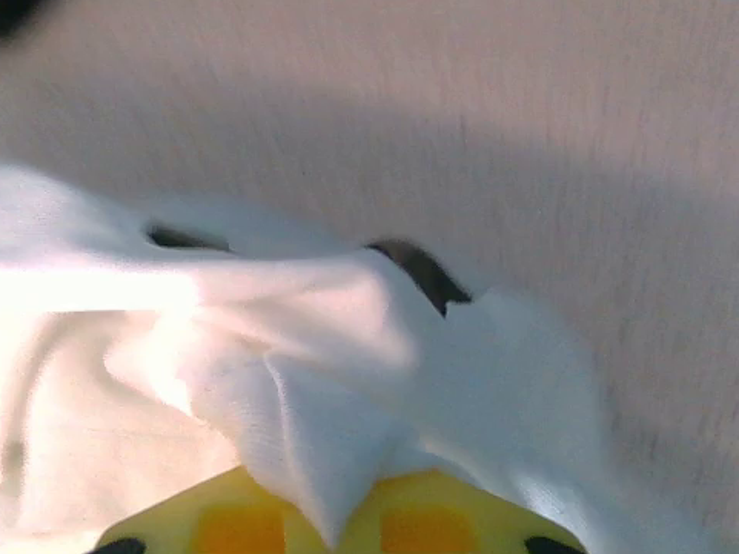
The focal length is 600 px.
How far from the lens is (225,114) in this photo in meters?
0.372

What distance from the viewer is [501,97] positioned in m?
0.351

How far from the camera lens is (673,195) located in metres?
0.316

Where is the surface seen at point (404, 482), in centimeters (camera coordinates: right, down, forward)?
(0.4, 2.6, 7.7)

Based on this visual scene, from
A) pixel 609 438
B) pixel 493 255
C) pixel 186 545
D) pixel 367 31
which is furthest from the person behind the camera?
pixel 367 31

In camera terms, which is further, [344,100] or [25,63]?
[25,63]

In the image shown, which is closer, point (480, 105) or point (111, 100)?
point (480, 105)

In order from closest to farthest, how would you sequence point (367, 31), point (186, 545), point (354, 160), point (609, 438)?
point (186, 545)
point (609, 438)
point (354, 160)
point (367, 31)

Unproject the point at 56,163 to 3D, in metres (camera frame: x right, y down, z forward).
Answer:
(-0.205, -0.074, 0.375)

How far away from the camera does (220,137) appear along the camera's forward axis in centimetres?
36.6

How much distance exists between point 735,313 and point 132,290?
0.276m

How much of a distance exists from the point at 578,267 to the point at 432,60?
0.155 metres

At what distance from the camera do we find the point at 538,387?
0.280 meters

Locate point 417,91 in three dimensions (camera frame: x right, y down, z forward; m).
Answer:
(0.028, -0.112, 0.360)

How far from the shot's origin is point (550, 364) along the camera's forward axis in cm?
28.7

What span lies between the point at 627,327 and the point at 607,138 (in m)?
0.106

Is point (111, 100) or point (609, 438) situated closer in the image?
point (609, 438)

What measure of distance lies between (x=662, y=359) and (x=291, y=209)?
201 millimetres

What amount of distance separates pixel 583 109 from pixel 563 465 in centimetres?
19.4

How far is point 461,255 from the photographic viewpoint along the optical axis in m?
0.318

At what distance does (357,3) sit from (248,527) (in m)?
0.384

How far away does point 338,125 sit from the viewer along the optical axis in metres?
0.358

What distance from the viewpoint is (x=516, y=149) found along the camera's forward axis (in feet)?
1.106
